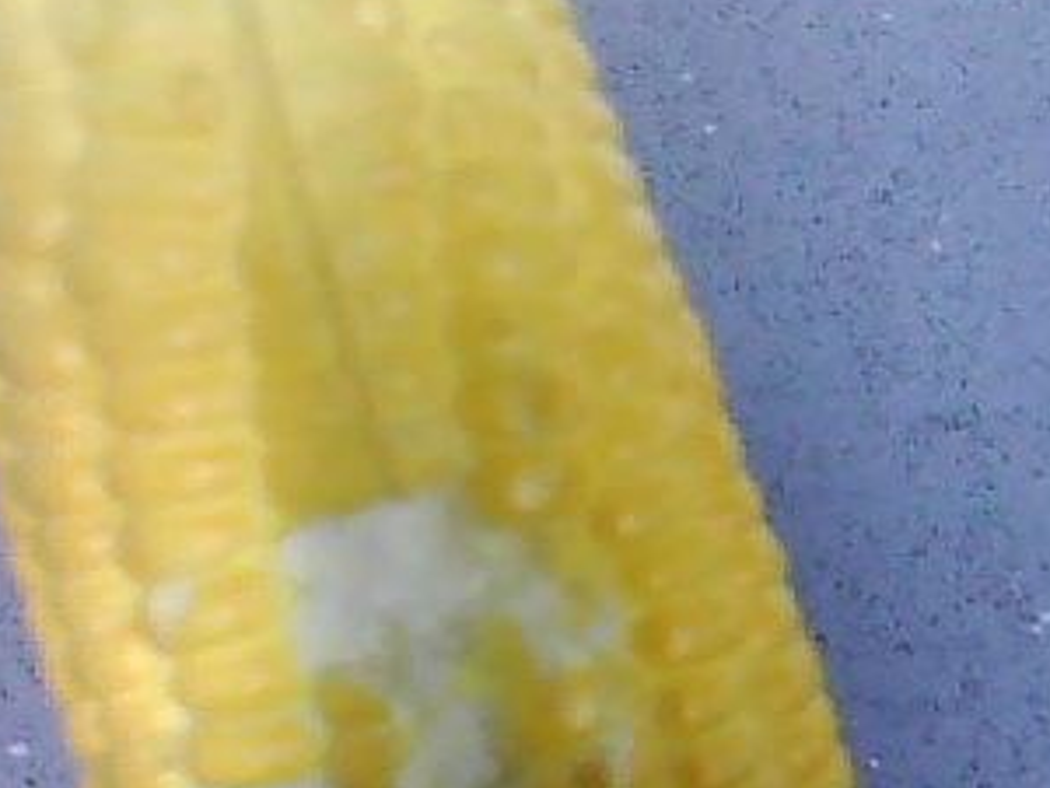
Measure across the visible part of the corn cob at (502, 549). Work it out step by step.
Physical span ≈ 4.3 cm
Edges: (50, 682), (749, 478)
Span in the image = √((749 - 50)² + (682 - 478)²) = 728 px
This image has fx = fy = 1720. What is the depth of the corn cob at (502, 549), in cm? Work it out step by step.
Depth = focal length × physical span / span in the image = 1720 × 4.3 / 728 = 10.2 cm
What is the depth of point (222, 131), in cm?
9.2
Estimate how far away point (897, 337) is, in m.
0.478
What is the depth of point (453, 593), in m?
0.095
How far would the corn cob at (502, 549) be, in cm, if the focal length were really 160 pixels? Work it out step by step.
Depth = focal length × physical span / span in the image = 160 × 4.3 / 728 = 0.9 cm
